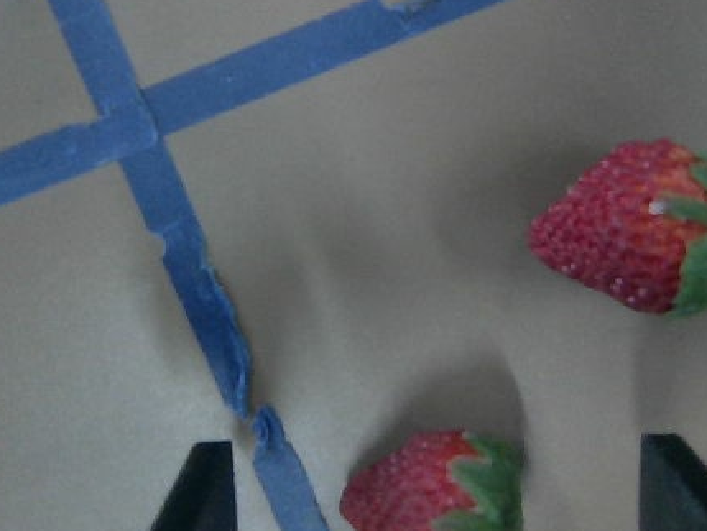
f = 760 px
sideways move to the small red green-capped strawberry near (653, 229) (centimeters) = right 3.4
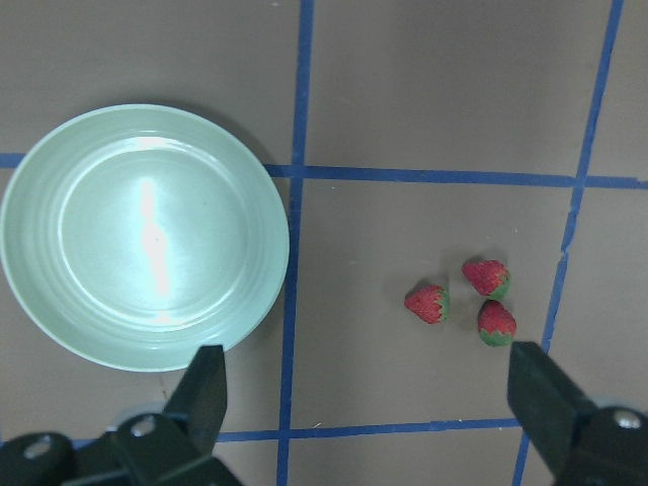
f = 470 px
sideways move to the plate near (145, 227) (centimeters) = left 15.6
